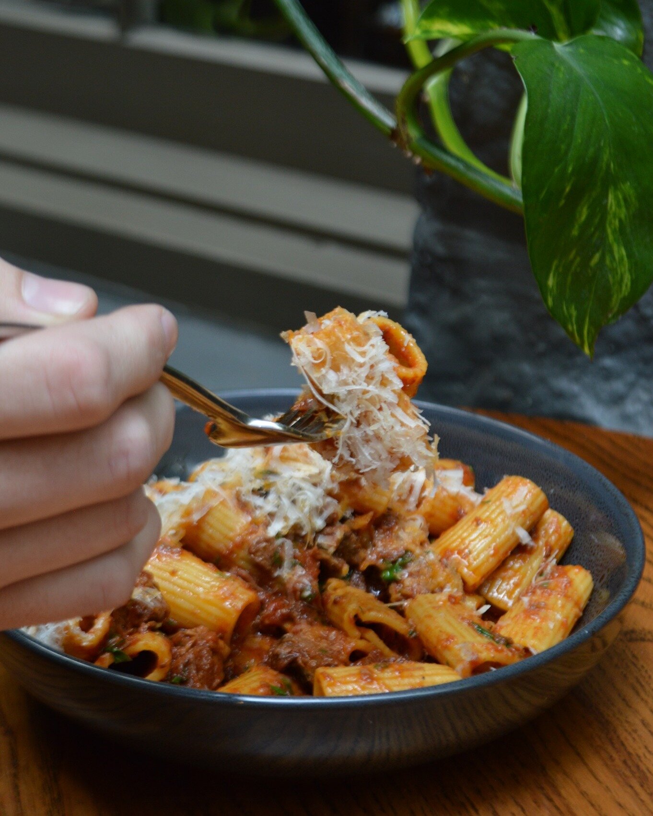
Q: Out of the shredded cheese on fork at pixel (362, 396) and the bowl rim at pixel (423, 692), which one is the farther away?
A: The shredded cheese on fork is further.
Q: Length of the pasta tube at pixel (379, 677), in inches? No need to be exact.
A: About 2 in, I think.
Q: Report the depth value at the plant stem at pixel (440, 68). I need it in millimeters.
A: About 568 mm from the camera.
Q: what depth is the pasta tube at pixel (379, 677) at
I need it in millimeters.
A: The pasta tube at pixel (379, 677) sits about 461 mm away.
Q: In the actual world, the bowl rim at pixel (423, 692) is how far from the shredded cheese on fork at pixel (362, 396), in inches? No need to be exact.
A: approx 5 in
